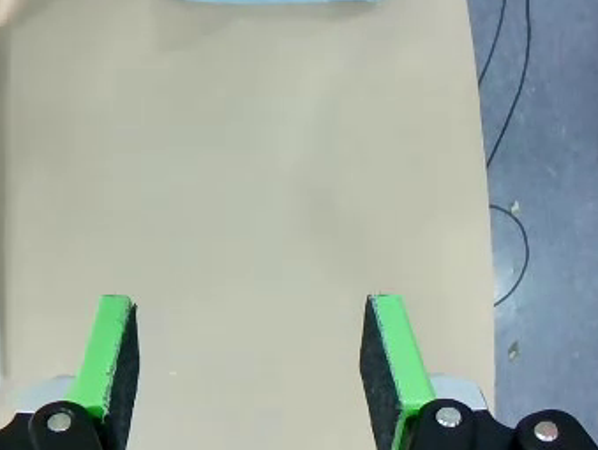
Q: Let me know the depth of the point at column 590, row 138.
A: 1431 mm
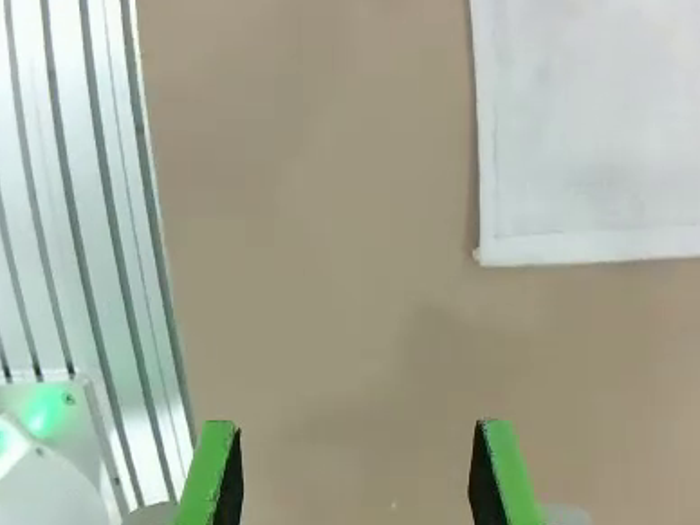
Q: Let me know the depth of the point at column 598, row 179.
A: 298 mm
